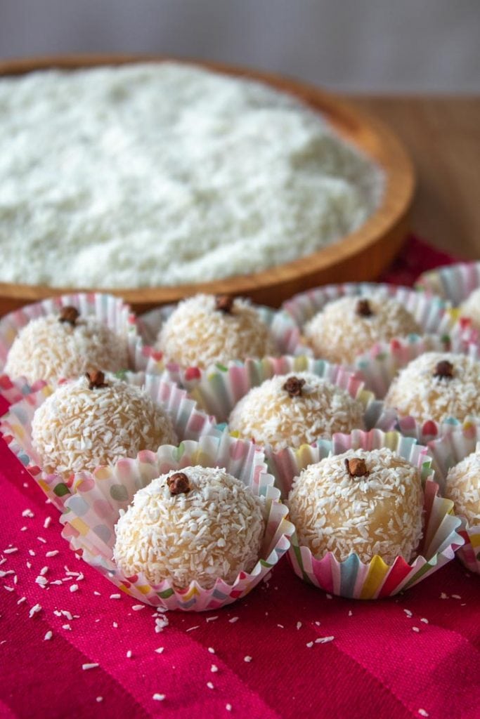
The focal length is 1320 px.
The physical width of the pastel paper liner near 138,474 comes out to 48 mm.
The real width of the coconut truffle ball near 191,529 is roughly 30 mm.
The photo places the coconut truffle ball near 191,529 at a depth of 264 mm.
